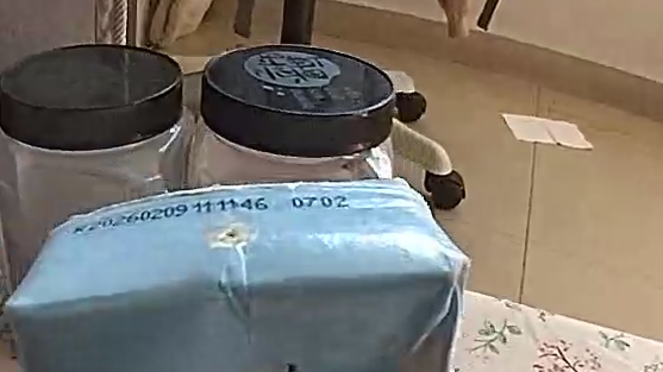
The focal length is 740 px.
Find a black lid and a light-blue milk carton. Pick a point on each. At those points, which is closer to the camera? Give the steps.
Black lid: at (286, 99), depth ~ 32.4 cm
Light-blue milk carton: at (239, 361), depth ~ 8.4 cm
Compare the depths: 8.4 < 32.4
Closer to the camera: light-blue milk carton
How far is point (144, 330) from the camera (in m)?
0.08
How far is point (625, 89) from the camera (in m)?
1.60
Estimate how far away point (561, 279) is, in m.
1.00
